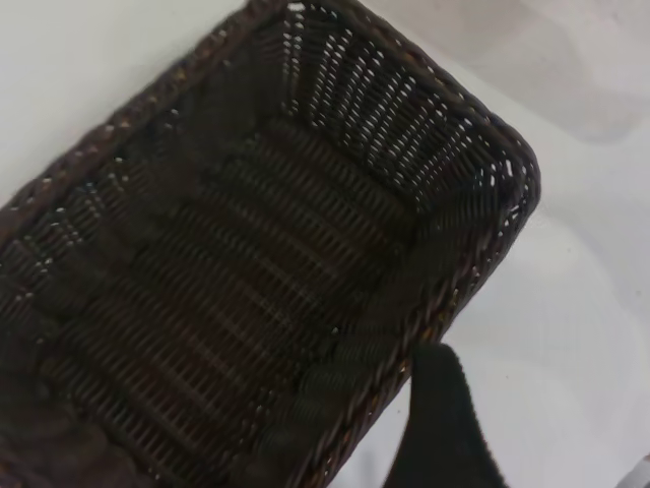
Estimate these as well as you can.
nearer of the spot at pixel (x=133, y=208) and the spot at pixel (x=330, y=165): The spot at pixel (x=133, y=208)
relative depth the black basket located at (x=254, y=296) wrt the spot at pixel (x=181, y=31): -3.8 in
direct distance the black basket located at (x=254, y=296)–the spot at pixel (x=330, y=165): 4.4 in
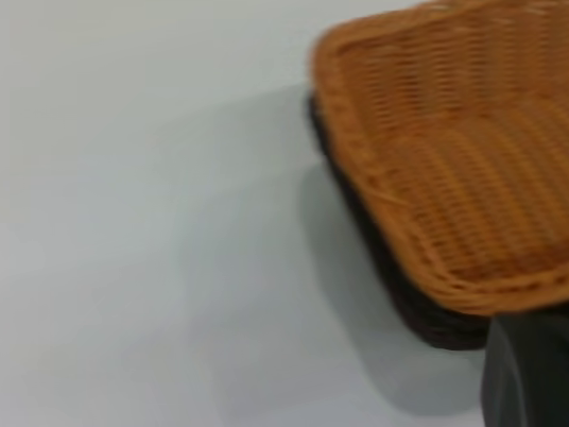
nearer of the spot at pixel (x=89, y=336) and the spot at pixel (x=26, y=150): The spot at pixel (x=89, y=336)
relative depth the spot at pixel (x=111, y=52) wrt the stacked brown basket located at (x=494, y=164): 4.0 in
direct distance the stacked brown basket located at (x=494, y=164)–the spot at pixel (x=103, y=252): 12.1 in
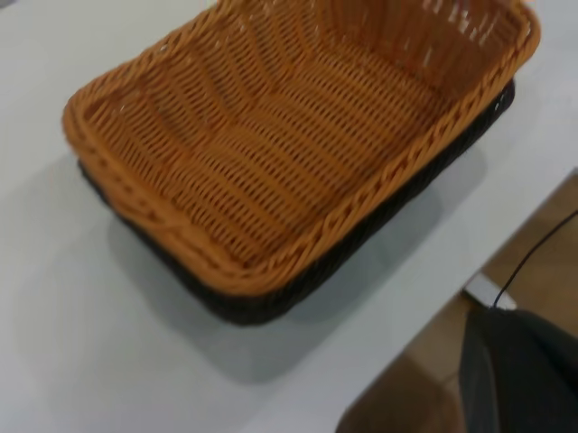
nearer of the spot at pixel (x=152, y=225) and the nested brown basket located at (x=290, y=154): The spot at pixel (x=152, y=225)
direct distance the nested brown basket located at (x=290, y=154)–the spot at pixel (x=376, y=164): 3.2 in
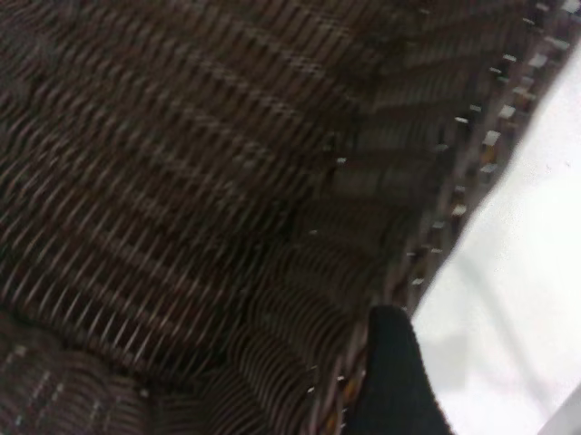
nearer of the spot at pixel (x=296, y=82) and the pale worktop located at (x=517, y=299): The spot at pixel (x=296, y=82)
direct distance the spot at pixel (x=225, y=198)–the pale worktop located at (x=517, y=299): 6.5 in
